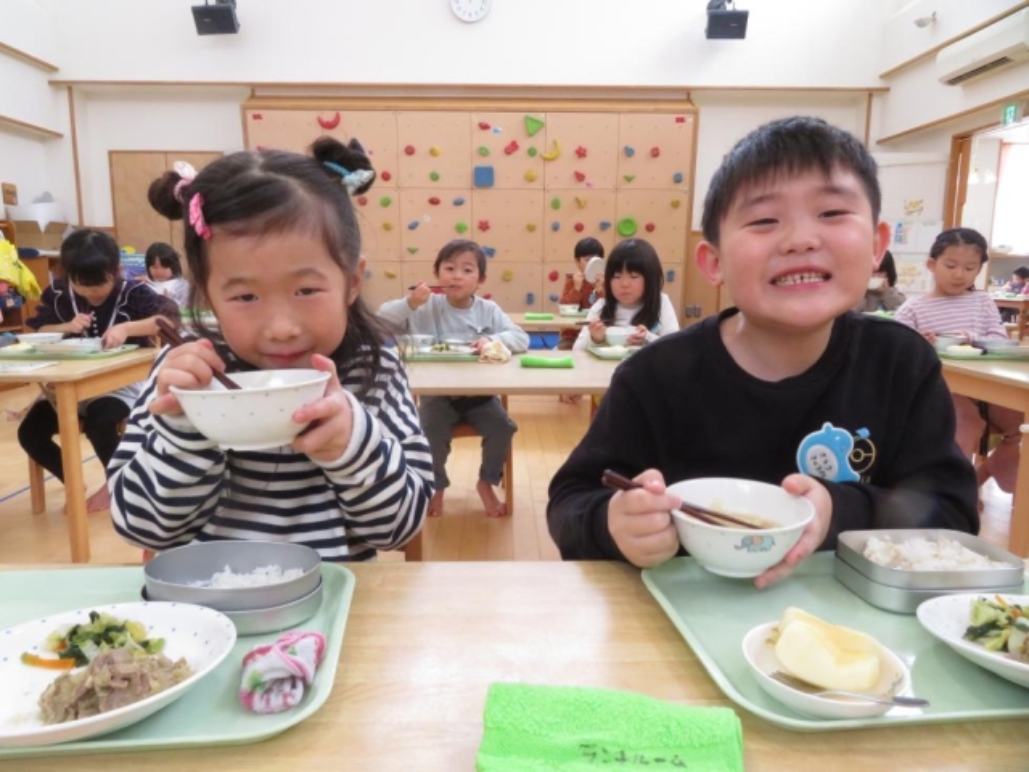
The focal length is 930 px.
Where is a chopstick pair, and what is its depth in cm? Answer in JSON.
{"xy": [685, 505], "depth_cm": 76.9}
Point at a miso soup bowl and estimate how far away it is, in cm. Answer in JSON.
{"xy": [253, 407], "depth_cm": 66.6}
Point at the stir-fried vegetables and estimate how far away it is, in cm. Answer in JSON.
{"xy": [92, 642], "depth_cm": 62.7}
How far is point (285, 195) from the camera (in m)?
0.89
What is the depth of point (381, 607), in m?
0.70
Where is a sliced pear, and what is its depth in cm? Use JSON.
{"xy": [827, 652], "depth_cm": 58.4}
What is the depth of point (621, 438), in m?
0.97
